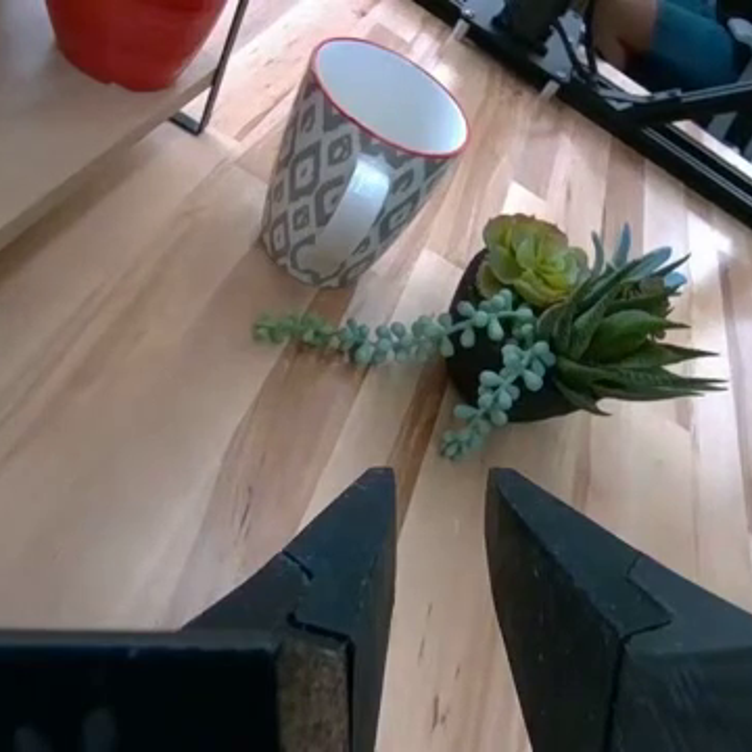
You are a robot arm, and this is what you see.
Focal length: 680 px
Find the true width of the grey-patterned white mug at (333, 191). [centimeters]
7.4 cm
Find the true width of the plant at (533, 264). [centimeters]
5.4 cm
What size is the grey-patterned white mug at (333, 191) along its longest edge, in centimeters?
12.1 cm
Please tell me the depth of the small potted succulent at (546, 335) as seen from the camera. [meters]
0.322 m
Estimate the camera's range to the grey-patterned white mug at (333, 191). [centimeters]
30.9 cm
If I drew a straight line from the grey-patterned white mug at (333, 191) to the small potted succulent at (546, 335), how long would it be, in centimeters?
12.0 cm
